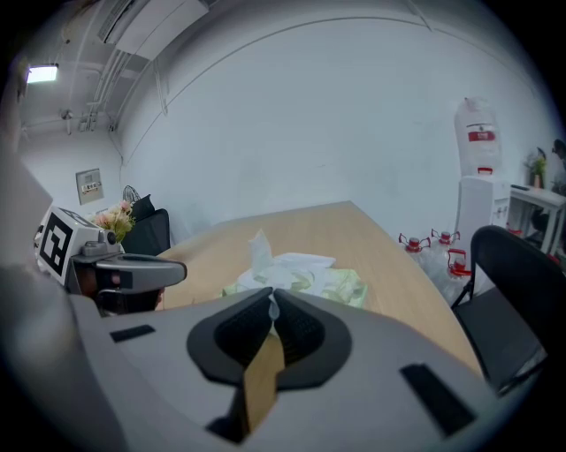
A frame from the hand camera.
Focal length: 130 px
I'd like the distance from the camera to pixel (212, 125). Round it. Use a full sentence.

Along the camera's viewing axis, pixel (212, 125) is 83 centimeters out.

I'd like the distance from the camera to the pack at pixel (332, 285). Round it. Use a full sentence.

Along the camera's viewing axis, the pack at pixel (332, 285) is 14 centimeters out.

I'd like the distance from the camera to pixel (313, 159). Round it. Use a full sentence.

Along the camera's viewing axis, pixel (313, 159) is 72 centimeters out.

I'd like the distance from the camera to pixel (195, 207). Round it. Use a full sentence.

Along the camera's viewing axis, pixel (195, 207) is 114 centimeters out.

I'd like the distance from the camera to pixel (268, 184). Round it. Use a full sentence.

Along the camera's viewing axis, pixel (268, 184) is 86 centimeters out.

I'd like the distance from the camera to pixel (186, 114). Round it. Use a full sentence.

Along the camera's viewing axis, pixel (186, 114) is 85 centimeters out.

